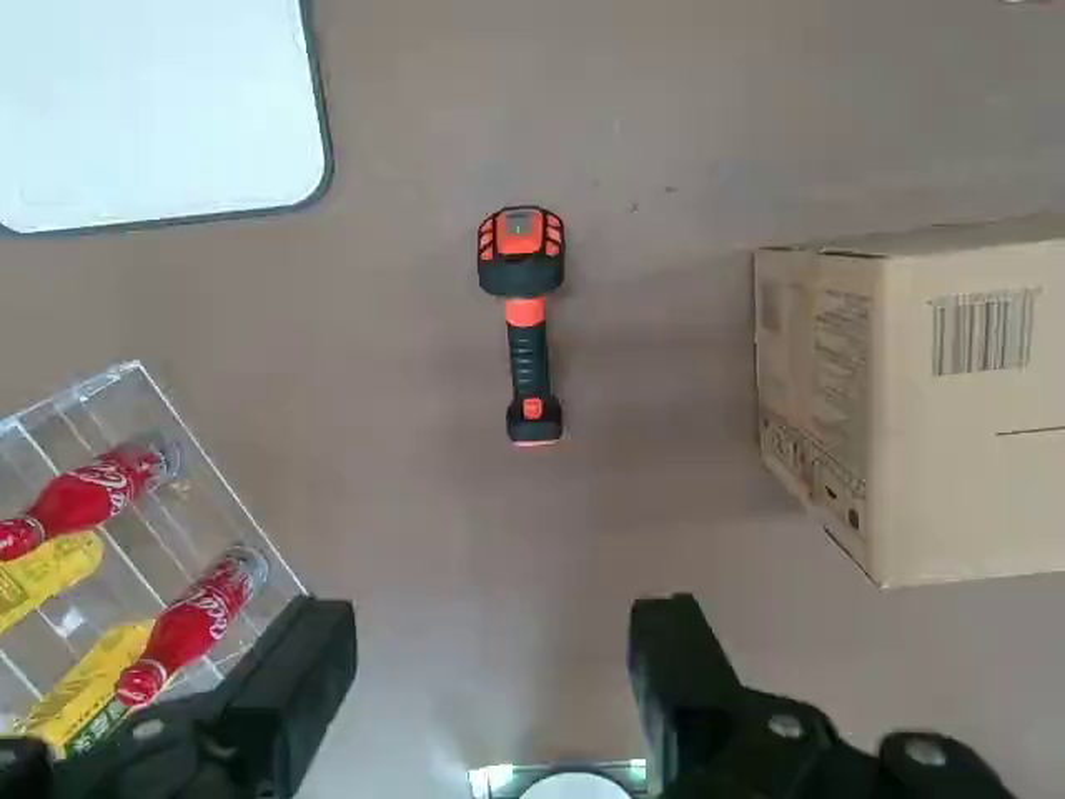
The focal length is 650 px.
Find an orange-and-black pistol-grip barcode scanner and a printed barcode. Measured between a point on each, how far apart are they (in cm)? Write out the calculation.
Orange-and-black pistol-grip barcode scanner: at (523, 237), depth ≈ 50.5 cm
Printed barcode: at (982, 332), depth ≈ 35.0 cm
Difference in the image plane ≈ 27.2 cm
Depth difference = 50.5 - 35.0 = 15.5 cm
Total distance = sqrt(difference in the image plane^2 + depth difference^2) = sqrt(27.2^2 + 15.5^2) = 31.3 cm
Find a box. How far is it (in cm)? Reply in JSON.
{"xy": [911, 348], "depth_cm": 35.4}
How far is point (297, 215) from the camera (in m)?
0.568
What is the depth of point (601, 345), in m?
0.593
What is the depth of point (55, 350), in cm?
60.3
